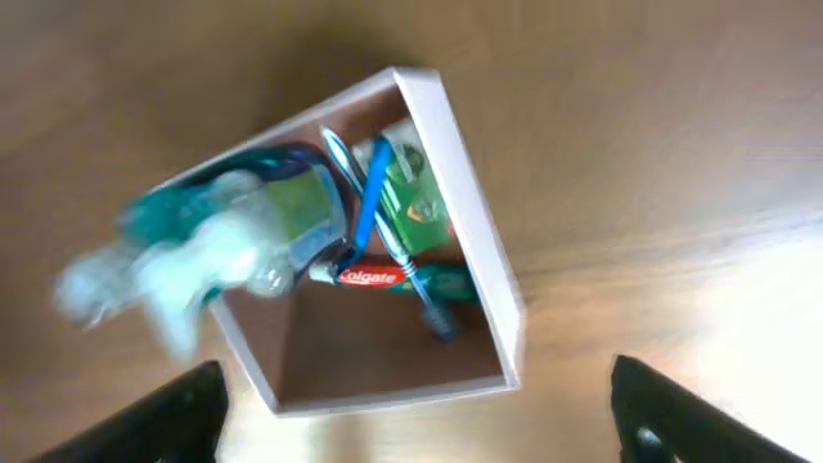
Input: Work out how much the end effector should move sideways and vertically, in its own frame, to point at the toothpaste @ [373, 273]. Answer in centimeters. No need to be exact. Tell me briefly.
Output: Shift 3 cm left and 10 cm down.
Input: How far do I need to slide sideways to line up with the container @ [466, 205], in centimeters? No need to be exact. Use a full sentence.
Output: The arm's lateral step to align the jaws with the container @ [466, 205] is 3 cm right.
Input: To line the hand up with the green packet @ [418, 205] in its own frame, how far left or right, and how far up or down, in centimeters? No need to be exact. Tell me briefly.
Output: You'd move 1 cm right and 3 cm down.
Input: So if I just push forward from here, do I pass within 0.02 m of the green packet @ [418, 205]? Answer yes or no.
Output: no
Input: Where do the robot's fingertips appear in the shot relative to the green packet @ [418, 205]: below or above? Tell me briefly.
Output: In the shot, the robot's fingertips are below the green packet @ [418, 205].
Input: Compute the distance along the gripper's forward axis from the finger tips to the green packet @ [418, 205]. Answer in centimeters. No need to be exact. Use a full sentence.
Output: Along the tool axis, the green packet @ [418, 205] sits beyond the tool tip by 20 cm.
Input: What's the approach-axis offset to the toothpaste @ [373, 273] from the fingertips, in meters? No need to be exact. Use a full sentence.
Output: The forward distance from the fingertips along the approach axis to the toothpaste @ [373, 273] is 0.21 m.
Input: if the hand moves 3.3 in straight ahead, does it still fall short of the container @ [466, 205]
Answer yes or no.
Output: yes
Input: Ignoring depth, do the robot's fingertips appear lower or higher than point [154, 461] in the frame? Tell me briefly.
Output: In the frame, the robot's fingertips appear higher than point [154, 461].
